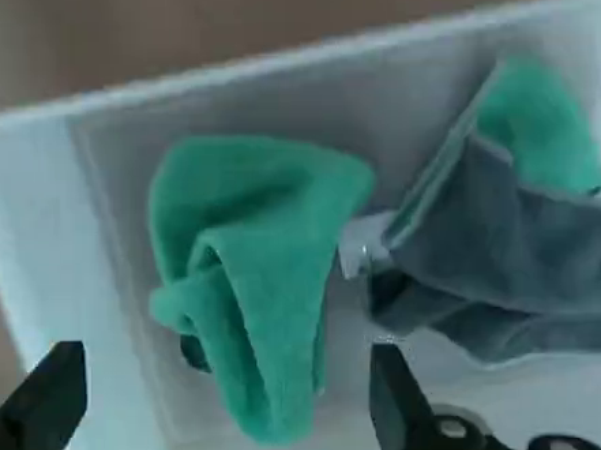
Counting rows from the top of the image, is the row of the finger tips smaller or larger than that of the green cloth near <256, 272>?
larger
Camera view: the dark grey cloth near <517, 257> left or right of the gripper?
right
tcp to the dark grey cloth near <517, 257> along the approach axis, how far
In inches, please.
4.3 inches
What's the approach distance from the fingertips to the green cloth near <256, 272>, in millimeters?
93 millimeters
